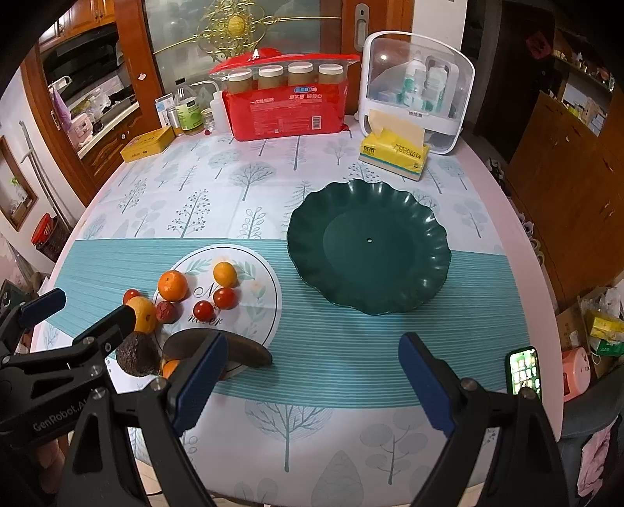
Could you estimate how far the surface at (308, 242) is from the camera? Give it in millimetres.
335
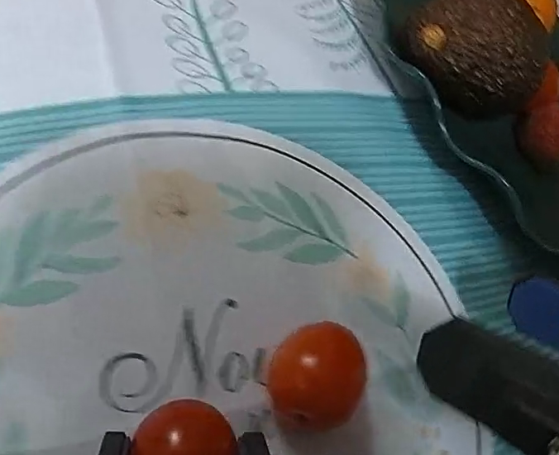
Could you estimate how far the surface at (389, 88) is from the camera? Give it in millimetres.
221
